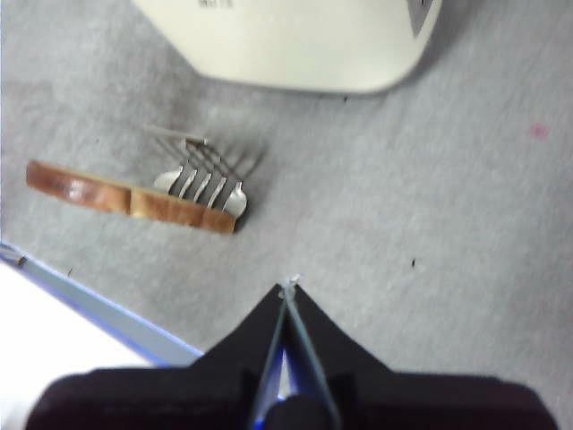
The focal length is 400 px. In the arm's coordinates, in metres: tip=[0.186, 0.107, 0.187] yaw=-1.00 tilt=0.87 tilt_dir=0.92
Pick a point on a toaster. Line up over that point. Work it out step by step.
Toaster: pixel (295, 40)
Spot straight below the gripper: (386, 349)
Gap right in the image: about -0.032 m
Gap up in the image: about 0.212 m
Image right, in the arm's axes = (cos(yaw), sin(yaw)) = (cos(-1.00), sin(-1.00)) = (0.540, -0.841)
Image up, in the arm's axes = (-sin(yaw), cos(yaw)) = (0.841, 0.540)
Move = gap right * image right + gap up * image up = -0.032 * (0.540, -0.841) + 0.212 * (0.841, 0.540) = (0.161, 0.141) m
Target = tip + move = (0.186, 0.107) + (0.161, 0.141) = (0.347, 0.248) m
Distance to move = sqrt(0.161^2 + 0.141^2) = 0.214 m
Lined up before the move (within 0.02 m)? 0.214 >= 0.02, so no
